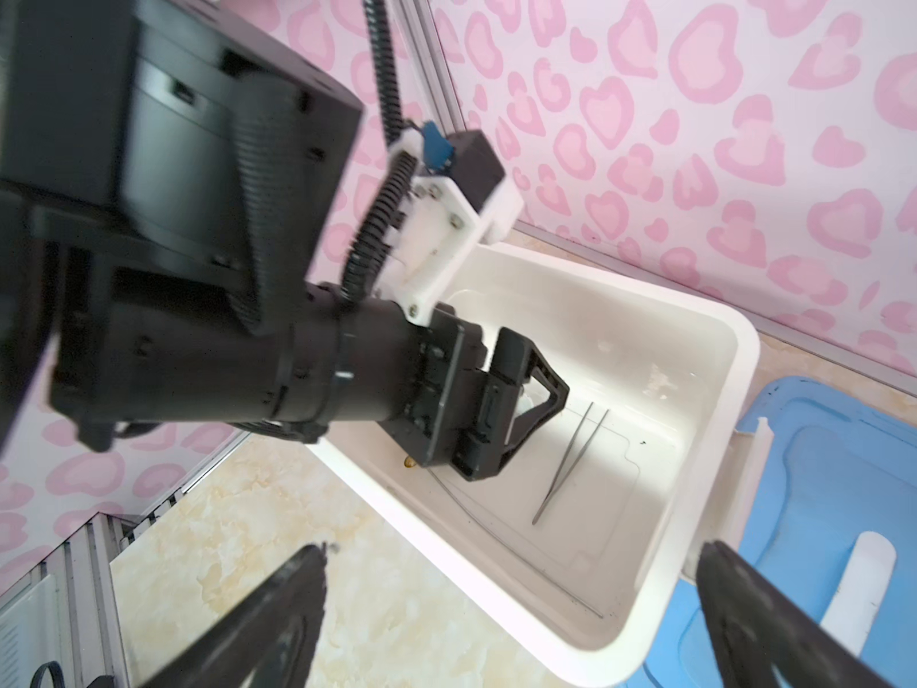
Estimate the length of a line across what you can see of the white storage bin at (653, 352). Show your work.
Physical size ≈ 23.9 cm
Edges: (455, 582), (689, 295)
Size in the image = √((689 − 455)² + (582 − 295)²) = 370 px
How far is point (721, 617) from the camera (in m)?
0.08
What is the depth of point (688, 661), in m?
0.29
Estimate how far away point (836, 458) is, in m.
0.34
